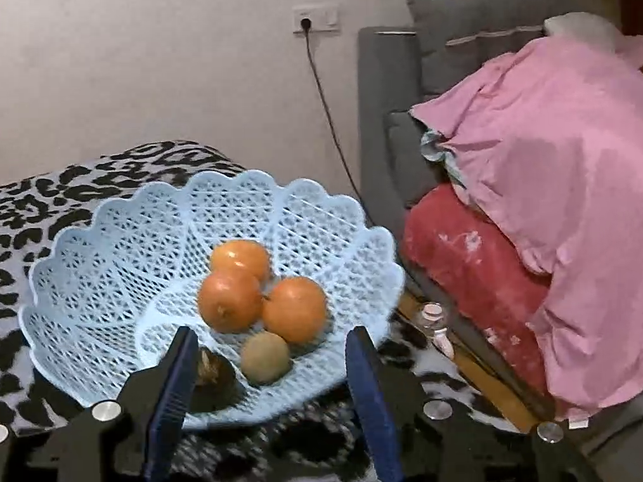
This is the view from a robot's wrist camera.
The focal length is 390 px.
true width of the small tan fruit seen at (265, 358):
3 cm.
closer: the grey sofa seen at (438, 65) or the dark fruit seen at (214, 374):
The dark fruit.
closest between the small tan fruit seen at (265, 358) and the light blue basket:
The small tan fruit.
